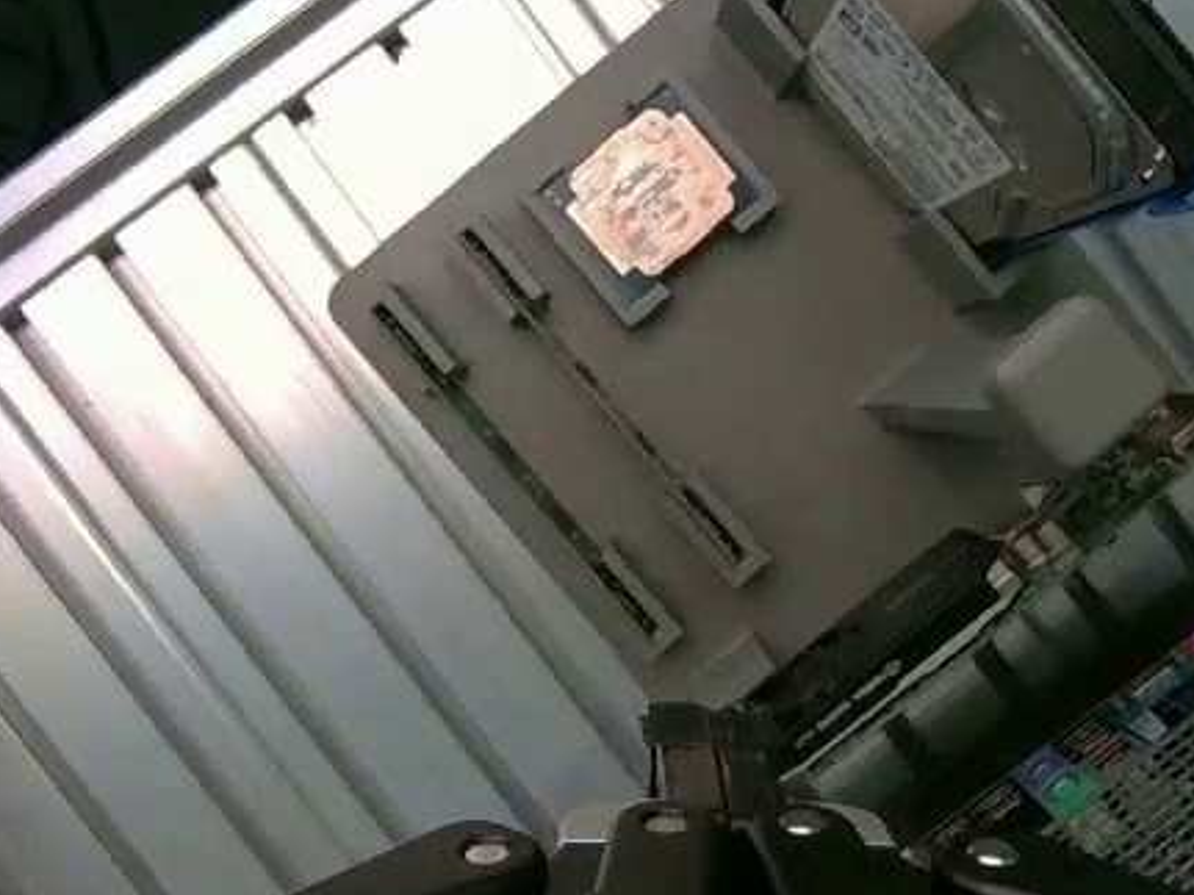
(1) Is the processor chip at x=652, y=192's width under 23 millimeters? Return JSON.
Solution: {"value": false}
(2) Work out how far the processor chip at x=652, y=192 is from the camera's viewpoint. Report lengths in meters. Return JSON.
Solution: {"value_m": 0.349}
